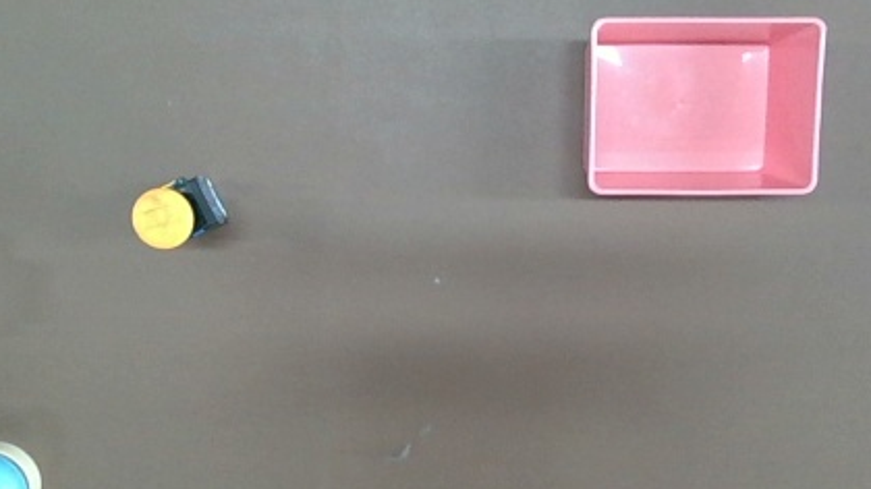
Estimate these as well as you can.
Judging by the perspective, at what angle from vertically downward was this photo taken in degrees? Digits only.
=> 9
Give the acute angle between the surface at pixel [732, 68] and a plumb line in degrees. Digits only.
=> 89
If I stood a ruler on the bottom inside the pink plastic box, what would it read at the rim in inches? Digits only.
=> 2.5
